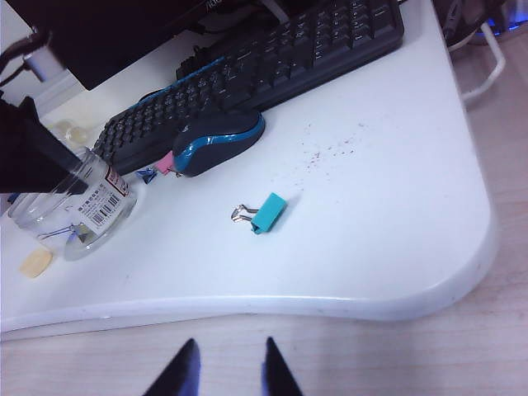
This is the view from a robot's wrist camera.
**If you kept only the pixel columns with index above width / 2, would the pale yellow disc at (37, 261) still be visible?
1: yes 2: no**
2

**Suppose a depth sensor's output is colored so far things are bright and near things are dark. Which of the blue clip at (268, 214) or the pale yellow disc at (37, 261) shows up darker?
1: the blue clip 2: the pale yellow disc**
1

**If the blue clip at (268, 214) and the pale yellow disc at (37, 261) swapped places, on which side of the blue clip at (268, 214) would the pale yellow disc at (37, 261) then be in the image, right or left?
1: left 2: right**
2

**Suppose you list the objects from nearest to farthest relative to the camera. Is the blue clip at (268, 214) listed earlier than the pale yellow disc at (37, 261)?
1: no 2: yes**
2

